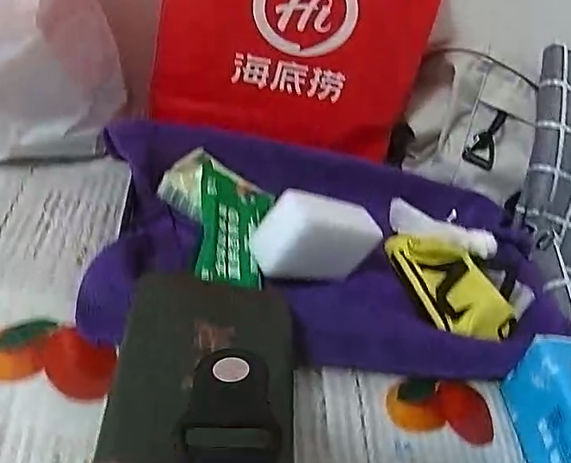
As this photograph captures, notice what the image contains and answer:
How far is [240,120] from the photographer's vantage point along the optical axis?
47.3 centimetres

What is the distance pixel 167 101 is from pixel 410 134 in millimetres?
239

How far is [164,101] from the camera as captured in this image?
45.7 centimetres

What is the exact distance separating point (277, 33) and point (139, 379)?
32.5 centimetres

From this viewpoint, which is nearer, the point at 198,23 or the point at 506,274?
the point at 506,274

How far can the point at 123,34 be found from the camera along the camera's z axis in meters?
0.50

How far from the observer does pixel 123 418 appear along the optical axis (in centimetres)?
18.7

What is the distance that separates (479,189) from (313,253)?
0.858 ft

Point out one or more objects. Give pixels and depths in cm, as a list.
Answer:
- red paper bag (299, 12): 41.7 cm
- green packet (226, 236): 35.0 cm
- purple towel (359, 330): 30.5 cm
- black watch strap (230, 426): 12.7 cm
- white sponge (320, 231): 32.4 cm
- dark box (178, 356): 21.7 cm

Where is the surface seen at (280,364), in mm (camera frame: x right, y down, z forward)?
(-2, 59, 231)

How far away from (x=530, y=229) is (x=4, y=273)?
435 millimetres

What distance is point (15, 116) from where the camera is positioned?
0.36m

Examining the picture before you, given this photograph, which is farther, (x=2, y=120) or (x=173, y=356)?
(x=2, y=120)

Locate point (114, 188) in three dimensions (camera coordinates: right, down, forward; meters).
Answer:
(-0.135, -0.038, 0.408)

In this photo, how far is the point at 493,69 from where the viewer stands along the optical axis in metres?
0.48

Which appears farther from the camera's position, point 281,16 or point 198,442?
point 281,16

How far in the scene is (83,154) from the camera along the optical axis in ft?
1.39

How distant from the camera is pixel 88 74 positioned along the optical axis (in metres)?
0.39
